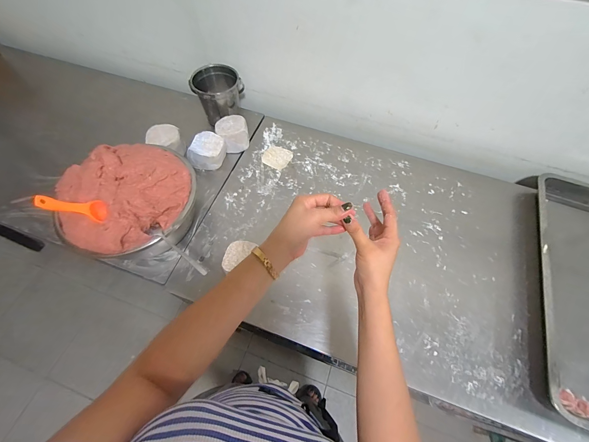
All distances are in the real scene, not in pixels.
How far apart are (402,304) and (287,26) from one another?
2.388 feet

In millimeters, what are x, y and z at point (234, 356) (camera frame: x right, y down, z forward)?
(-278, 632, 1257)

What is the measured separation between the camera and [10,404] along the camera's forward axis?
1.145 m

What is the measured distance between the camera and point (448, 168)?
0.806 meters

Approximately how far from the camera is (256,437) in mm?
227

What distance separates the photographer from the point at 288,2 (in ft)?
2.097

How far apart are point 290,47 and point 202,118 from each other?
1.267ft

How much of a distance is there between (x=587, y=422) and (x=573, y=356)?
16.1cm

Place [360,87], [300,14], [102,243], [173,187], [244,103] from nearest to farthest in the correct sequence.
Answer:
1. [102,243]
2. [173,187]
3. [300,14]
4. [360,87]
5. [244,103]

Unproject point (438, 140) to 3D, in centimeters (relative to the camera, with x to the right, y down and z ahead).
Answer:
(42.8, -23.8, 80.3)

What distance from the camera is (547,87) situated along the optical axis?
61.7 centimetres

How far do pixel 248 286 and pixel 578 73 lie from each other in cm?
81.1

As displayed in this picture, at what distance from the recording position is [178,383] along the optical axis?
31.2 centimetres

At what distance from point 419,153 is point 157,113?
0.879 meters

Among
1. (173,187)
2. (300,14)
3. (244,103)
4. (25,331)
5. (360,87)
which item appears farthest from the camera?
(25,331)

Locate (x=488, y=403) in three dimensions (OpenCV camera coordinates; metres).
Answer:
(0.378, 0.355, 0.526)

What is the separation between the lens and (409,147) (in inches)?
33.48

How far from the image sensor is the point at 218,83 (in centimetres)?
80.1

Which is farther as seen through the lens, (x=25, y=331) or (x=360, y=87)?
(x=25, y=331)

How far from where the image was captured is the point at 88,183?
1.710 feet

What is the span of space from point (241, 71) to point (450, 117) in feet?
2.016

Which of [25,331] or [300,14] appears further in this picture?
[25,331]

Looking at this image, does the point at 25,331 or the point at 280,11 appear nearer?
the point at 280,11
